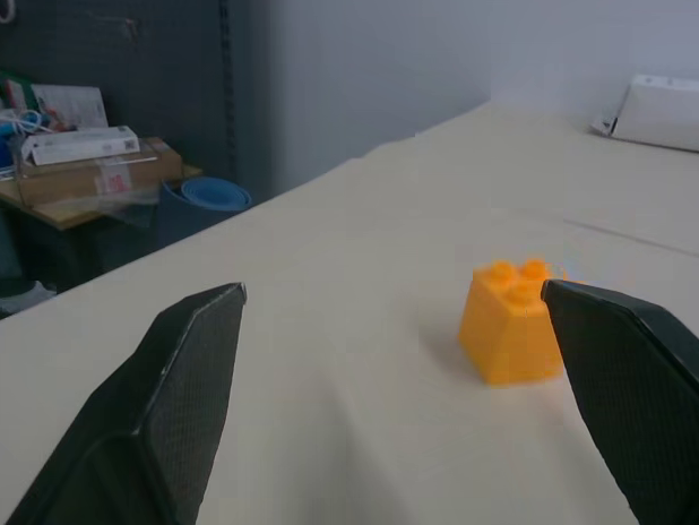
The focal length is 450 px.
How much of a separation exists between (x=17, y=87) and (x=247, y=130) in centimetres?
54.2

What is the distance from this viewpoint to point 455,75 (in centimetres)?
80.2

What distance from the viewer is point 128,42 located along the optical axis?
0.867 m

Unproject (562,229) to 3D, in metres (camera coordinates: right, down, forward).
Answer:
(0.160, -0.025, 0.335)

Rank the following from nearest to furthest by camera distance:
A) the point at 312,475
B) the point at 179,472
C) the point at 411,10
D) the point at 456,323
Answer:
1. the point at 179,472
2. the point at 312,475
3. the point at 456,323
4. the point at 411,10

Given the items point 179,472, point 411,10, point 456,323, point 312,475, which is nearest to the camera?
point 179,472

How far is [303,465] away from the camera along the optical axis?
14.8cm

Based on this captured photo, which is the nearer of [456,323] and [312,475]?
[312,475]

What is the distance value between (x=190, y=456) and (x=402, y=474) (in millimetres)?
99

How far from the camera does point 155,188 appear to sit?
0.837m

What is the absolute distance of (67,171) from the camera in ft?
2.552

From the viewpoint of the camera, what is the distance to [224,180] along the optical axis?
87.6 centimetres

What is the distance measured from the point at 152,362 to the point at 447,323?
173mm

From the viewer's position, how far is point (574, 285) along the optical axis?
0.313ft

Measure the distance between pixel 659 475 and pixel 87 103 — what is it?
1.095 m

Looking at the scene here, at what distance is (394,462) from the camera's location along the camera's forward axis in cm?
15.1

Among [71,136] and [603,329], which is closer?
[603,329]

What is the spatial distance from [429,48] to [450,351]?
2.464ft

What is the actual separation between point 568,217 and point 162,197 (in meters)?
0.699

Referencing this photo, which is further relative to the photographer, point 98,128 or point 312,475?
point 98,128

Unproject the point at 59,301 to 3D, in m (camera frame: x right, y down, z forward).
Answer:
(-0.151, 0.020, 0.228)

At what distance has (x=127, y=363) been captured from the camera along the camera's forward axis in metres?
0.065

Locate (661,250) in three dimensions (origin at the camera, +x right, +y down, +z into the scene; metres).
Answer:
(0.220, -0.008, 0.313)
